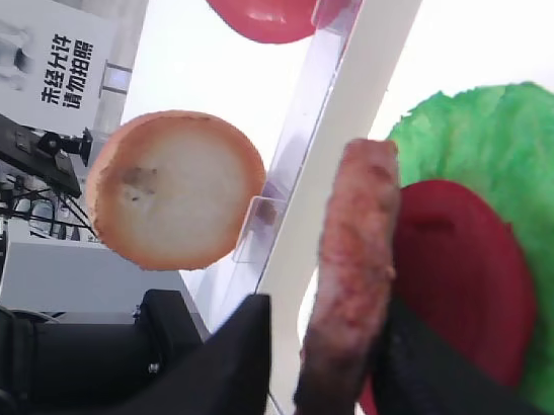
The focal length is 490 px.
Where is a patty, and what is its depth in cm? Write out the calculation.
Position in the image: (349, 302)
Opposite edges: (314, 304), (385, 317)
Apparent size = sqrt((385 - 314)**2 + (317 - 304)**2) = 72 px
Actual size ~ 1.5 cm
Depth = focal length * actual size / apparent size = 490 * 1.5 / 72 = 10.2 cm
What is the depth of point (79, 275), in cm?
82.2
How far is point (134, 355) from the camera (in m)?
0.393
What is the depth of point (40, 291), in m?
0.793
